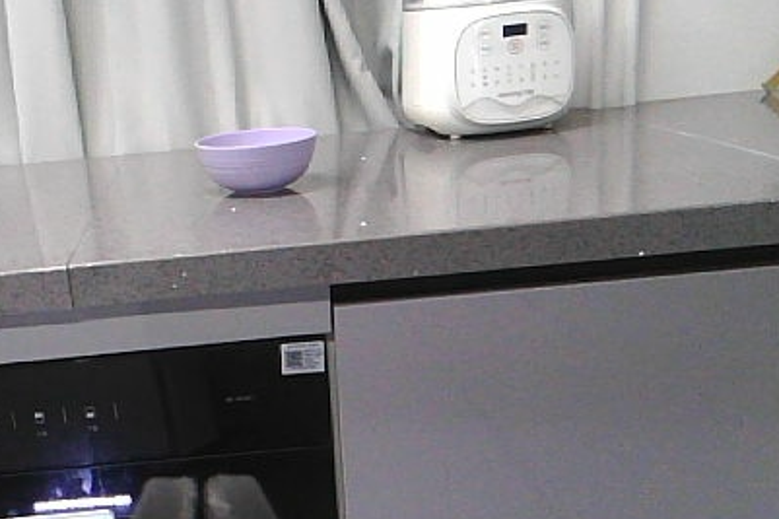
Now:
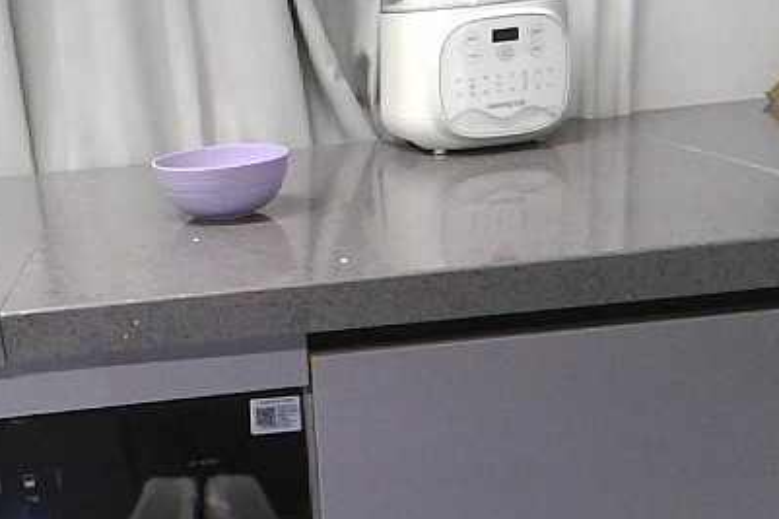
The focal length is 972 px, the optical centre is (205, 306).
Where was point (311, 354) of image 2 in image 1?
[334, 305]
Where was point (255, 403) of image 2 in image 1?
[285, 347]
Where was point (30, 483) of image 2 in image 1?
[90, 414]
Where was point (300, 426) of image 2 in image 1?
[323, 368]
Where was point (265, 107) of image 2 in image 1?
[295, 98]
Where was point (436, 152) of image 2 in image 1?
[451, 137]
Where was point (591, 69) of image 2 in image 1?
[597, 62]
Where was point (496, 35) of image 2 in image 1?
[507, 31]
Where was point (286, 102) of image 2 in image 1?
[315, 92]
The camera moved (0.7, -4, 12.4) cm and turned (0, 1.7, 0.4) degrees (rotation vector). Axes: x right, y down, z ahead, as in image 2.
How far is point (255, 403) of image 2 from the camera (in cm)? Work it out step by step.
Same point in image 1: (285, 347)
Lens distortion: small
Without the rotation = (285, 347) rotated by (0, -1.7, -0.4) degrees = (256, 346)
Disparity in y = 346 − 403 = -57 px
Pixels from centre = 346 − 306 = 40 px
Depth = (focal length × move down − pixels from centre × move ahead) / disparity = (972 × (-4) − 40 × 12.4) / (-57) = (-3888 − 496) / (-57) = -4384 / (-57) = 76.9 cm
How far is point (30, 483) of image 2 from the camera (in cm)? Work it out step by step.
Same point in image 1: (90, 414)
Lens distortion: small
Without the rotation = (90, 414) rotated by (0, -1.7, -0.4) degrees = (61, 415)
Disparity in y = 415 − 483 = -68 px
Pixels from centre = 415 − 306 = 109 px
Depth = (focal length × move down − pixels from centre × move ahead) / disparity = (972 × (-4) − 109 × 12.4) / (-68) = (-3888 − 1351.6) / (-68) = -5239.6 / (-68) = 77.1 cm
